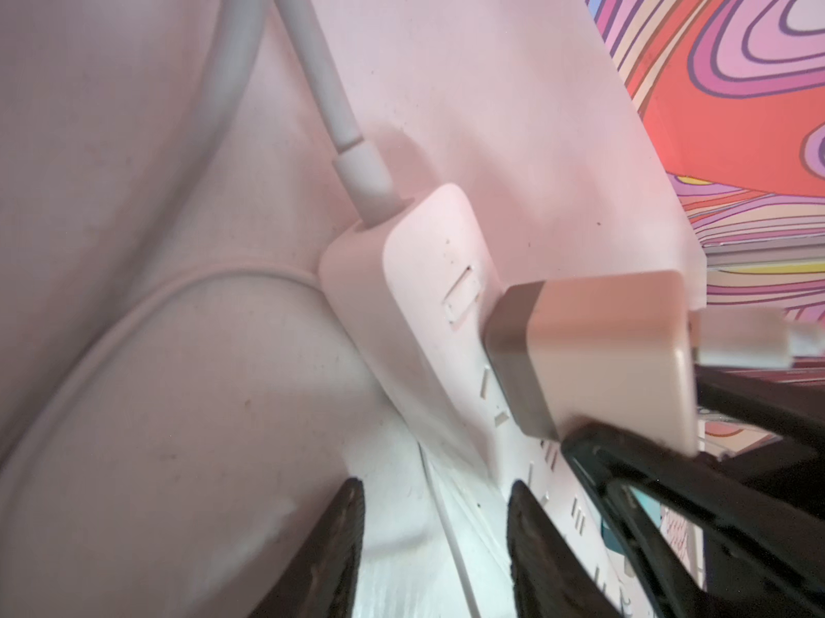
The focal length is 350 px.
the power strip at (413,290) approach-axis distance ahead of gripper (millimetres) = 15
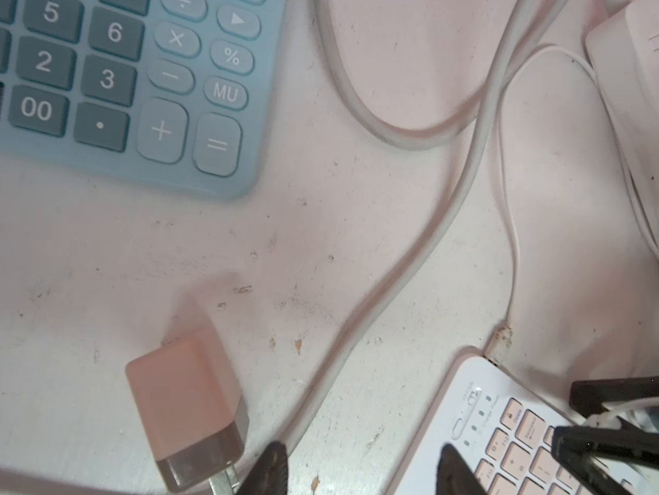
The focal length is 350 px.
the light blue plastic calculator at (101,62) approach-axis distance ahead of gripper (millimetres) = 91
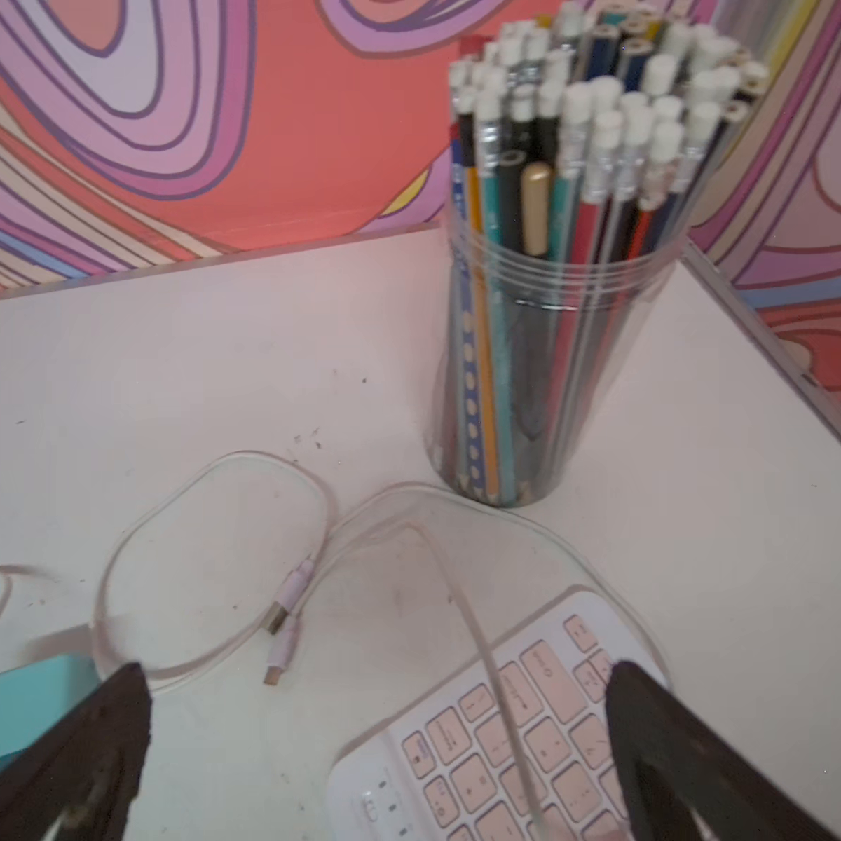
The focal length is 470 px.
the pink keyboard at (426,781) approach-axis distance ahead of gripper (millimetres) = 48
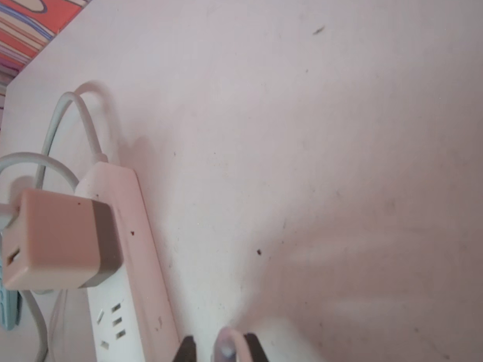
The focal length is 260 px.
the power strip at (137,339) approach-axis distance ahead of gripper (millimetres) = 26
